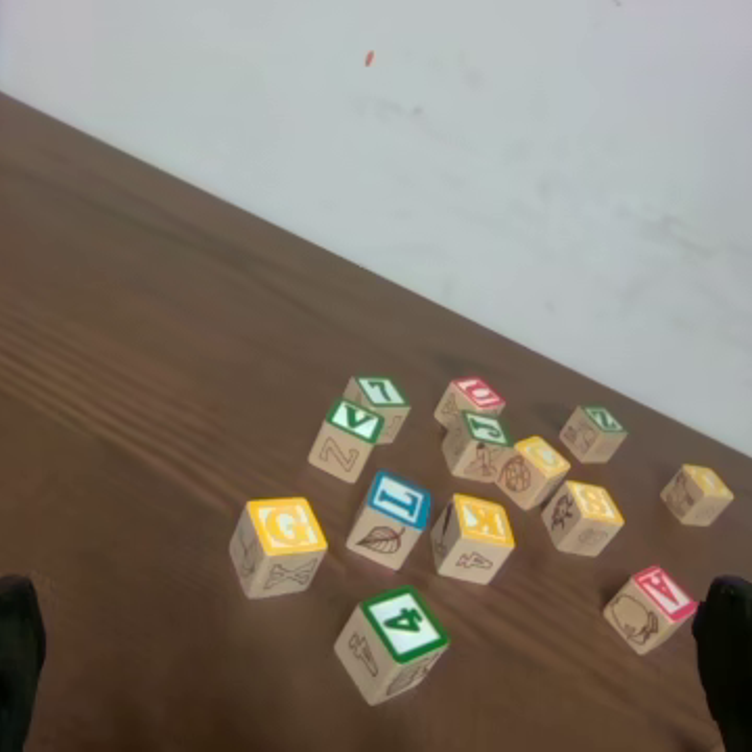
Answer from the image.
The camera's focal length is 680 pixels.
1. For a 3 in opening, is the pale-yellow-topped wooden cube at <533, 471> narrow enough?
yep
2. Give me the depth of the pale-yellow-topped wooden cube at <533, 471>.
Around 40.8 cm.
